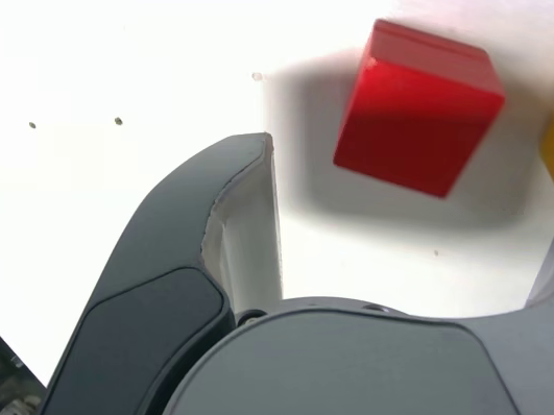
Does the red cube have a width larger than 0.86 inches? (yes/no) -> yes
